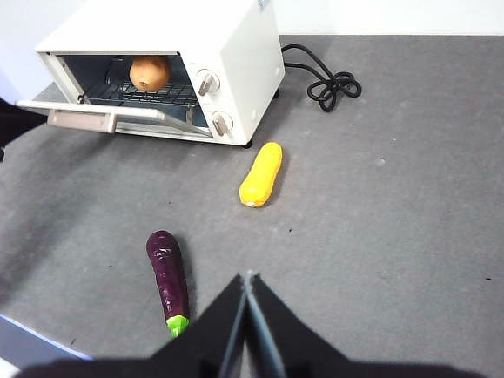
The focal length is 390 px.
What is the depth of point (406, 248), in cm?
50.9
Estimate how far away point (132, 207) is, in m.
0.665
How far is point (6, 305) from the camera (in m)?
0.588
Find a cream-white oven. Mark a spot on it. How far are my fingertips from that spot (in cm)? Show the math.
Where the fingertips would meet: at (249, 283), depth ≈ 13.4 cm
Cream-white oven: at (226, 51), depth ≈ 55.0 cm
Ahead = object depth - fingertip depth = 55.0 - 13.4 = 41.6 cm
Right of the fingertips ≈ -3.2 cm
Down from the fingertips ≈ -24.4 cm
Total distance = √(ahead² + right² + down²) = √(41.6² + (-3.2)² + (-24.4)²) = 48.3 cm
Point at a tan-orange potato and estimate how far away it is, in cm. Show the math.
Location: (148, 73)
Opposite edges: (129, 74), (169, 74)
Size in pixels = 169 - 129 = 40 px
Actual size ≈ 6.3 cm
Depth = focal length · actual size / size in pixels = 390 · 6.3 / 40 = 61.4 cm
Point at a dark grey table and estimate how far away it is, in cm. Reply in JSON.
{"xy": [400, 219], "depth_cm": 53.8}
